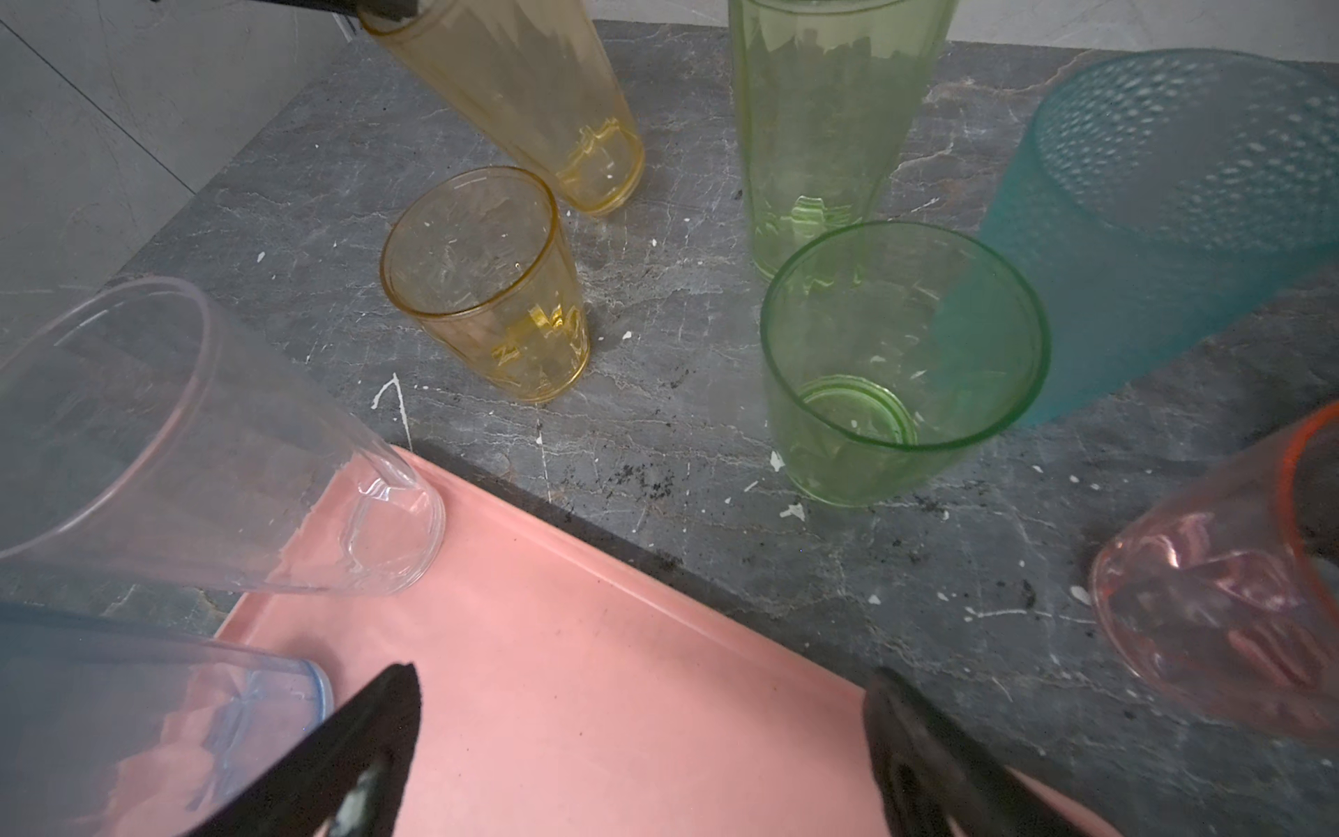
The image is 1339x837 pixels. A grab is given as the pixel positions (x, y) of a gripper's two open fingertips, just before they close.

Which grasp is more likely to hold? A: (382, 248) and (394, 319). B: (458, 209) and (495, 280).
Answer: B

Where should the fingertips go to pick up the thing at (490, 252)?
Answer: [[464, 377], [578, 228]]

